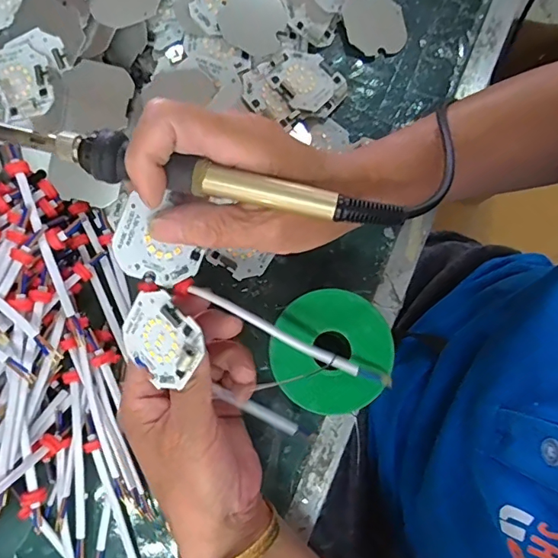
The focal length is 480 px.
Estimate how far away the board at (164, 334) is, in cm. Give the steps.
Edge pixels: (130, 307), (194, 372)
Real size ~ 4.5 cm
Apparent size = sqrt((194 - 130)**2 + (372 - 307)**2) = 91 px
Distance = focal length * real size / apparent size = 480 * 4.5 / 91 = 23.7 cm
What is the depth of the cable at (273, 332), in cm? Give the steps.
Edge pixels: (176, 284), (390, 386)
Real size ~ 12.4 cm
Apparent size = sqrt((390 - 176)**2 + (386 - 284)**2) = 237 px
Distance = focal length * real size / apparent size = 480 * 12.4 / 237 = 25.1 cm
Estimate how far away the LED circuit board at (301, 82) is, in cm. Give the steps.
Edge pixels: (283, 53), (338, 103)
Real size ~ 5.4 cm
Apparent size = sqrt((338 - 283)**2 + (103 - 53)**2) = 74 px
Distance = focal length * real size / apparent size = 480 * 5.4 / 74 = 35.0 cm
